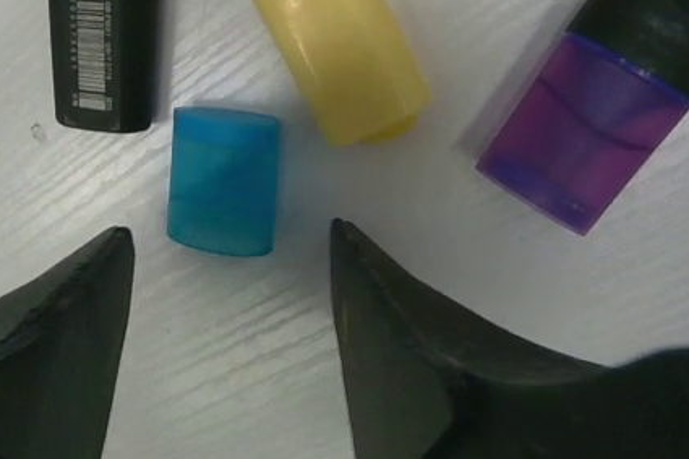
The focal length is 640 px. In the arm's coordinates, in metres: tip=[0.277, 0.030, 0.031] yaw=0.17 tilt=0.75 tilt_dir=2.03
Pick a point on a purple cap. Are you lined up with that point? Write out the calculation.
Purple cap: pixel (584, 130)
Going straight down, the gripper lands at: (230, 239)
Offset right in the picture ≈ 0.072 m
Offset up in the picture ≈ 0.028 m
Picture right, in the arm's axes = (cos(yaw), sin(yaw)) = (cos(0.17), sin(0.17)) = (0.986, 0.169)
Picture up, in the arm's axes = (-sin(yaw), cos(yaw)) = (-0.169, 0.986)
Move = offset right × picture right + offset up × picture up = 0.072 × (0.986, 0.169) + 0.028 × (-0.169, 0.986) = (0.066, 0.040) m
Target = tip + move = (0.277, 0.030) + (0.066, 0.040) = (0.343, 0.070) m
Length of the move = √(0.066² + 0.040²) = 0.077 m
Lined up (within 0.02 m)? 0.077 ≥ 0.02, so no
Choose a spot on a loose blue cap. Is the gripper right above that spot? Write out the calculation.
Loose blue cap: pixel (226, 177)
Going straight down, the gripper lands at: (230, 239)
Offset right in the picture ≈ 0.001 m
Offset up in the picture ≈ 0.016 m
Picture right, in the arm's axes = (cos(yaw), sin(yaw)) = (cos(0.17), sin(0.17)) = (0.986, 0.169)
Picture up, in the arm's axes = (-sin(yaw), cos(yaw)) = (-0.169, 0.986)
Move = offset right × picture right + offset up × picture up = 0.001 × (0.986, 0.169) + 0.016 × (-0.169, 0.986) = (-0.002, 0.016) m
Target = tip + move = (0.277, 0.030) + (-0.002, 0.016) = (0.275, 0.046) m
Length of the move = √((-0.002)² + 0.016²) = 0.016 m
Lined up (within 0.02 m)? 0.016 < 0.02, so yes
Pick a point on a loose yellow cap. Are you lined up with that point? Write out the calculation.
Loose yellow cap: pixel (341, 36)
Going straight down, the gripper lands at: (230, 239)
Offset right in the picture ≈ 0.026 m
Offset up in the picture ≈ 0.046 m
Picture right, in the arm's axes = (cos(yaw), sin(yaw)) = (cos(0.17), sin(0.17)) = (0.986, 0.169)
Picture up, in the arm's axes = (-sin(yaw), cos(yaw)) = (-0.169, 0.986)
Move = offset right × picture right + offset up × picture up = 0.026 × (0.986, 0.169) + 0.046 × (-0.169, 0.986) = (0.018, 0.050) m
Target = tip + move = (0.277, 0.030) + (0.018, 0.050) = (0.295, 0.080) m
Length of the move = √(0.018² + 0.050²) = 0.053 m
Lined up (within 0.02 m)? 0.053 ≥ 0.02, so no
